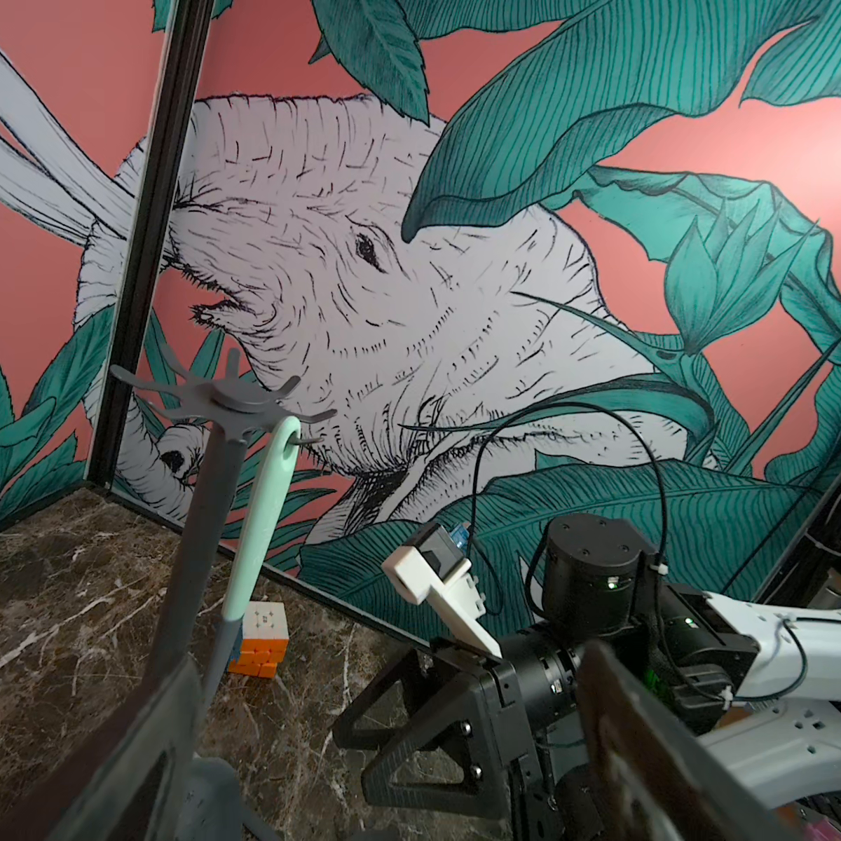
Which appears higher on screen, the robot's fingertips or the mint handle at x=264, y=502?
the mint handle at x=264, y=502
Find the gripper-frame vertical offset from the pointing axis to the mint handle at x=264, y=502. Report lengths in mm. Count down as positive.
45
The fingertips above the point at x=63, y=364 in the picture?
no
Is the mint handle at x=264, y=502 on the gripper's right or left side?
left
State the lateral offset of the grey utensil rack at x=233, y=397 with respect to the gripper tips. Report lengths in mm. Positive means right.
-68
